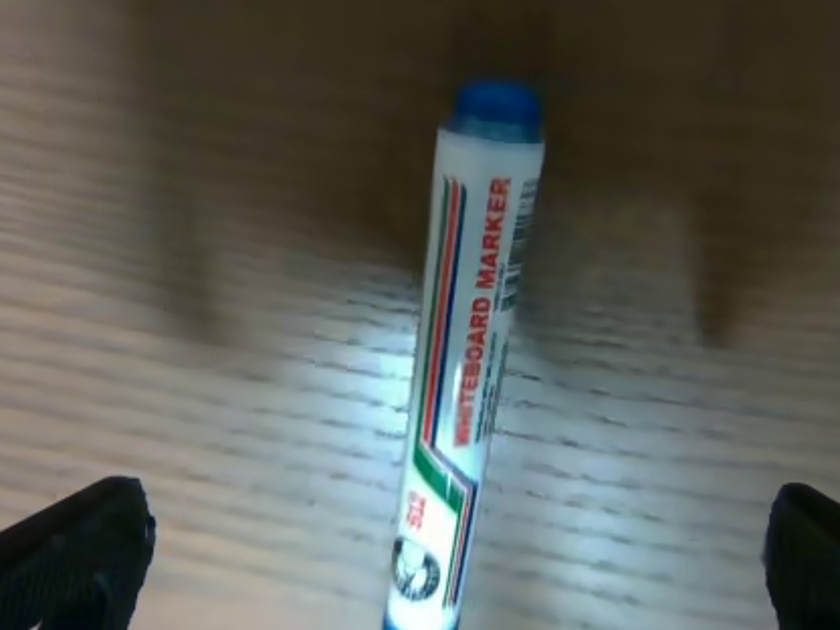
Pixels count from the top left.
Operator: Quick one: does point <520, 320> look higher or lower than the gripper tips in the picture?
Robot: higher
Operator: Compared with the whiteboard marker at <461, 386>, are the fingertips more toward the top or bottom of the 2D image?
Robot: bottom
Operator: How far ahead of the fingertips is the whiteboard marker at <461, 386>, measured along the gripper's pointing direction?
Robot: 0.019 meters
